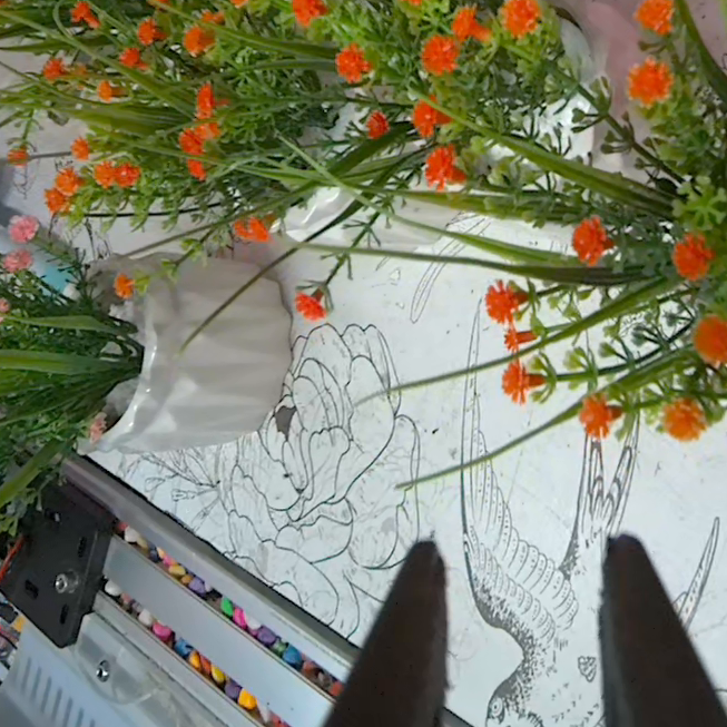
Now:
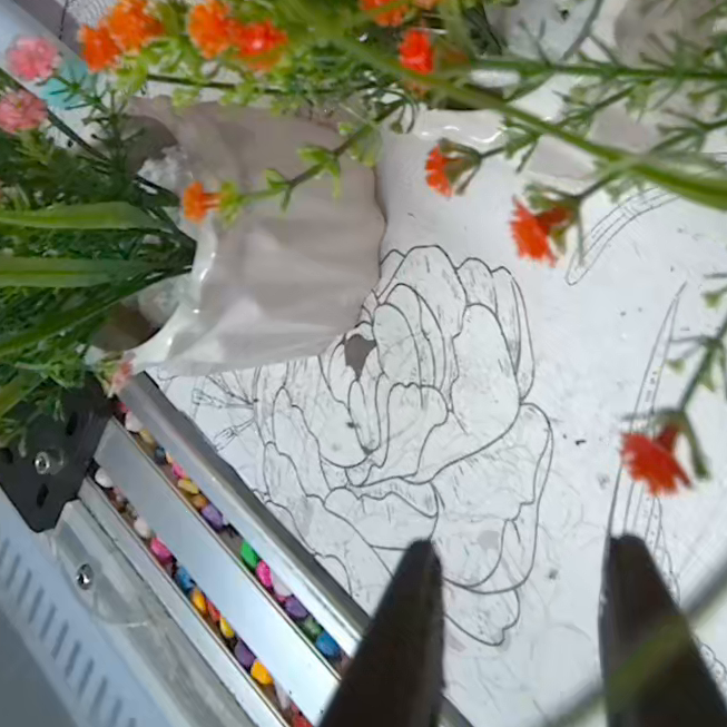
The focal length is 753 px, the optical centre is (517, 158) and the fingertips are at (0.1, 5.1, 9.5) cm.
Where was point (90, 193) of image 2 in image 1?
[67, 315]
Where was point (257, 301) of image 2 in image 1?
[194, 379]
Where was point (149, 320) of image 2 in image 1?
[118, 410]
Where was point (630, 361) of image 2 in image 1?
[457, 362]
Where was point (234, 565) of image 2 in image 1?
[218, 619]
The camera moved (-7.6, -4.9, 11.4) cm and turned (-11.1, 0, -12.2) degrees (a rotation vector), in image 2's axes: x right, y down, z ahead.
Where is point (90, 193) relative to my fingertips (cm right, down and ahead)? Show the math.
Match in image 1: (67, 315)
Lens distortion: small, but non-square pixels can throw off triangulation
Depth ≈ 19.8 cm
Right of the camera = (x - centre x) * depth / focal length = (90 - 517) * 19.8 / 753 = -11.2 cm
Down from the camera = (y - centre y) * depth / focal length = (193 - 158) * 19.8 / 753 = 0.9 cm
From the fingertips = (right, down, depth) - fingertips = (-11.2, 0.9, 19.8) - (0.1, 5.1, 9.5) = (-11.3, -4.2, 10.3) cm
Is that point where the fingertips would close? no
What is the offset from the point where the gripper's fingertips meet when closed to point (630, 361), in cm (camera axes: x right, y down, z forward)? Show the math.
Match in image 1: (457, 362)
Lens distortion: small
Without the rotation = (457, 362) rotated by (11.1, 0, 12.2) degrees = (434, 196)
Disparity in x = 434 - 630 = -196 px
Pixels from centre = 434 - 517 = -83 px
Depth = (focal length * move right - pixels from centre * move ahead) / disparity = (753 * (-7.6) - (-83) * 11.4) / (-196) = (-5722.8 - (-946.2)) / (-196) = -4776.6 / (-196) = 24.4 cm
Right of the camera ≈ 3.7 cm
Down from the camera ≈ 6.1 cm
From the fingertips = (right, down, depth) - fingertips = (3.7, 6.1, 24.4) - (0.1, 5.1, 9.5) = (3.6, 1.0, 14.9) cm
Is that point where the fingertips would close? no
